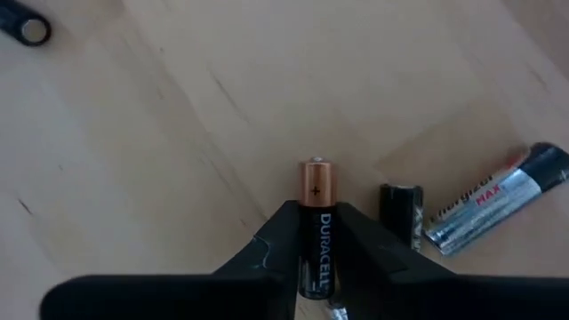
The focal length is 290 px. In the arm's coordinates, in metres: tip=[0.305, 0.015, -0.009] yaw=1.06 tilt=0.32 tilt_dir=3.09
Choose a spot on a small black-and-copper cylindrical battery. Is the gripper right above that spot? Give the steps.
Small black-and-copper cylindrical battery: pixel (400, 198)
Spot straight below the gripper: (314, 210)
Offset right in the picture ≈ 0.028 m
Offset up in the picture ≈ 0.007 m
Picture right, in the arm's axes = (cos(yaw), sin(yaw)) = (cos(1.06), sin(1.06)) = (0.489, 0.872)
Picture up, in the arm's axes = (-sin(yaw), cos(yaw)) = (-0.872, 0.489)
Move = offset right * picture right + offset up * picture up = 0.028 * (0.489, 0.872) + 0.007 * (-0.872, 0.489) = (0.008, 0.028) m
Goal = tip + move = (0.305, 0.015) + (0.008, 0.028) = (0.313, 0.043) m
Distance to move = sqrt(0.008^2 + 0.028^2) = 0.029 m
Lined up (within 0.02 m)? 0.029 >= 0.02, so no
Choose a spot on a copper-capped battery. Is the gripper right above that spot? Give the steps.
Copper-capped battery: pixel (316, 168)
Spot straight below the gripper: (314, 210)
Offset right in the picture ≈ 0.001 m
Offset up in the picture ≈ 0.017 m
Picture right, in the arm's axes = (cos(yaw), sin(yaw)) = (cos(1.06), sin(1.06)) = (0.489, 0.872)
Picture up, in the arm's axes = (-sin(yaw), cos(yaw)) = (-0.872, 0.489)
Move = offset right * picture right + offset up * picture up = 0.001 * (0.489, 0.872) + 0.017 * (-0.872, 0.489) = (-0.014, 0.009) m
Goal = tip + move = (0.305, 0.015) + (-0.014, 0.009) = (0.291, 0.024) m
Distance to move = sqrt((-0.014)^2 + 0.009^2) = 0.017 m
Lined up (within 0.02 m)? 0.017 < 0.02, so yes
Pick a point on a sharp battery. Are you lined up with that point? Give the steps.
Sharp battery: pixel (532, 173)
Spot straight below the gripper: (314, 210)
Offset right in the picture ≈ 0.068 m
Offset up in the picture ≈ 0.015 m
Picture right, in the arm's axes = (cos(yaw), sin(yaw)) = (cos(1.06), sin(1.06)) = (0.489, 0.872)
Picture up, in the arm's axes = (-sin(yaw), cos(yaw)) = (-0.872, 0.489)
Move = offset right * picture right + offset up * picture up = 0.068 * (0.489, 0.872) + 0.015 * (-0.872, 0.489) = (0.020, 0.067) m
Goal = tip + move = (0.305, 0.015) + (0.020, 0.067) = (0.325, 0.082) m
Distance to move = sqrt(0.020^2 + 0.067^2) = 0.070 m
Lined up (within 0.02 m)? 0.070 >= 0.02, so no
